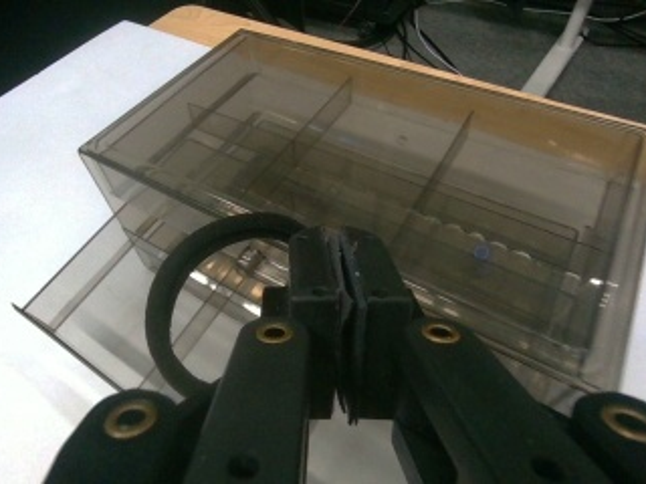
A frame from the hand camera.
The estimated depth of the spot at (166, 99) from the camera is 23.0 cm.
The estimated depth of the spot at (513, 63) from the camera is 154.5 cm.
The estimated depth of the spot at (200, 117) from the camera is 25.3 cm.
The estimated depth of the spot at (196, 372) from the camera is 24.6 cm.
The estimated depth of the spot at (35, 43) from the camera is 58.5 cm.
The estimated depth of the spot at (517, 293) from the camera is 15.8 cm.
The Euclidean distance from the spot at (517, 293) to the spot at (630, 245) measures 4.6 cm.
